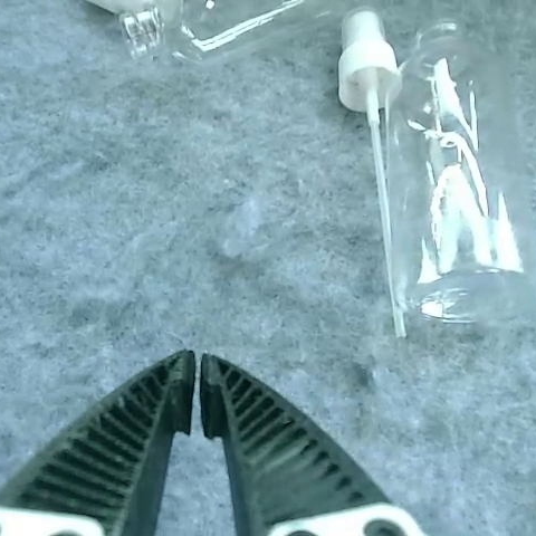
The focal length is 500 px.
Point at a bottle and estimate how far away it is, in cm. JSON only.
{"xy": [457, 181], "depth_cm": 19.1}
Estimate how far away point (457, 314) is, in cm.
17.0
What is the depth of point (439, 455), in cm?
15.1
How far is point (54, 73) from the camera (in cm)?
21.6
